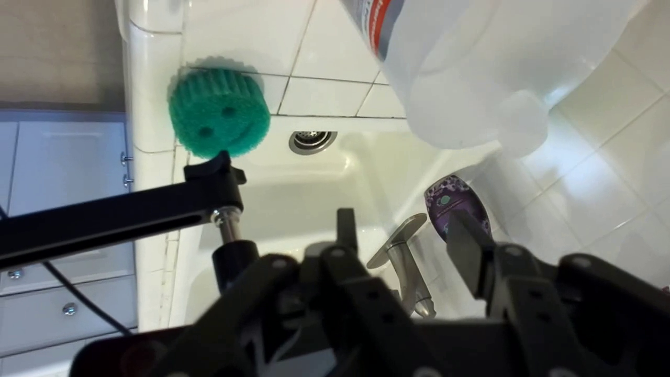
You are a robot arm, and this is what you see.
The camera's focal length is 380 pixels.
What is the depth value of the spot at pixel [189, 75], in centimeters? I'd estimate 37.6 cm.
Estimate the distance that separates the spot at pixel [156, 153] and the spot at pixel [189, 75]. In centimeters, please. Around 12.1 cm.
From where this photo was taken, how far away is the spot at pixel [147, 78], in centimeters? Approximately 36.6 cm.
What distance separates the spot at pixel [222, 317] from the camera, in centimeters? The depth is 9.4 cm.
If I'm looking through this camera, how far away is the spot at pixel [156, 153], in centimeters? The spot at pixel [156, 153] sits about 45.0 cm away.
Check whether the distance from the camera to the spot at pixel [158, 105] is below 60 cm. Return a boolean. True
